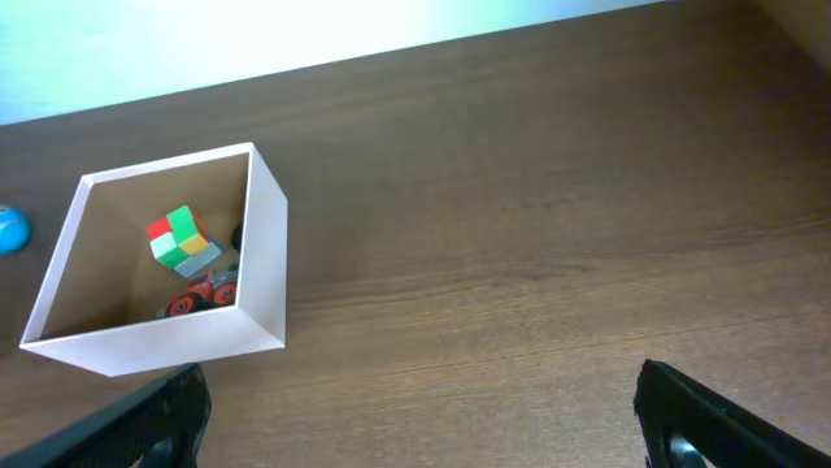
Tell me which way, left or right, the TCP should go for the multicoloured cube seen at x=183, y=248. left
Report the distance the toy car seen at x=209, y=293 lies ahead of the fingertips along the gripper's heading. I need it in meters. 0.273
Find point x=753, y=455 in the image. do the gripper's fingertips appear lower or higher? higher
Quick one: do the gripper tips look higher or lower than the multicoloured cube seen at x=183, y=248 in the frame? lower
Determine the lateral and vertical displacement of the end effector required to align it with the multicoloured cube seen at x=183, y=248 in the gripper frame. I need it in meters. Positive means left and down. (+0.246, +0.131)
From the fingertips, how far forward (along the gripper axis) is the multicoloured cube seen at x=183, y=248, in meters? 0.327
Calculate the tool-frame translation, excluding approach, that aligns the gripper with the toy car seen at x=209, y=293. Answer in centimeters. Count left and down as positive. (+19.8, +15.2)
